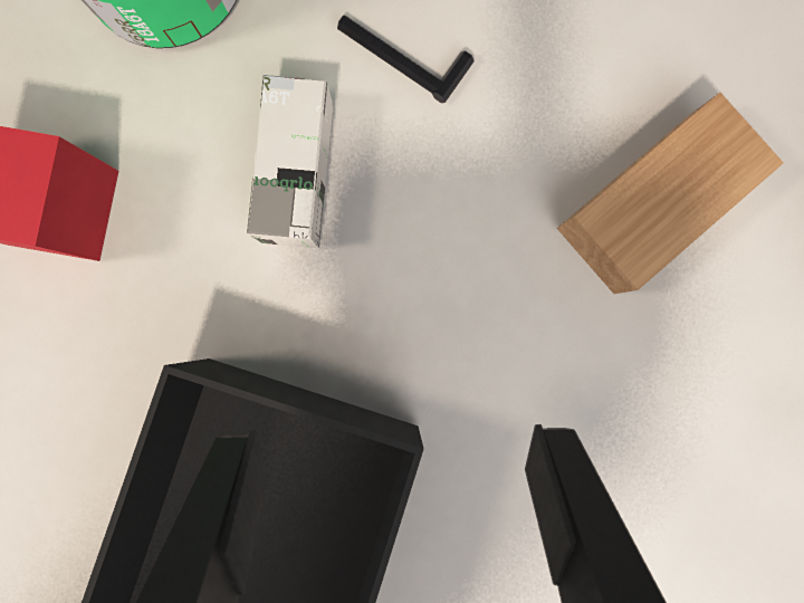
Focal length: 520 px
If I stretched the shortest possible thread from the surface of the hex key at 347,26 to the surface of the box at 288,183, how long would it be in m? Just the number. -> 0.027
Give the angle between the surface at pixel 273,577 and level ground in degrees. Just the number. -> 0
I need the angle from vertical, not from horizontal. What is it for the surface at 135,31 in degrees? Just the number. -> 0
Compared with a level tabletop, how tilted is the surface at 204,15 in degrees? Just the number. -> 90
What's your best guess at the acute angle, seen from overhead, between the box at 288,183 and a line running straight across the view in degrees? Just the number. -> 85
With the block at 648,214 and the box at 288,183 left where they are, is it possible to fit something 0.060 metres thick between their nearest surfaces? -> yes
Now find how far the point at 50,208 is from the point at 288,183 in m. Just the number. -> 0.081
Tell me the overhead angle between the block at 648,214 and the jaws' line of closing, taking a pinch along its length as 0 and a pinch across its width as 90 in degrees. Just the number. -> 39
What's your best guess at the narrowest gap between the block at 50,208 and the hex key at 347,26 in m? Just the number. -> 0.108
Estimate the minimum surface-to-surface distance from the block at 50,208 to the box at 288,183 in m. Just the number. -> 0.062
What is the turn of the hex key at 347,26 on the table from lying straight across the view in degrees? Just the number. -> 35
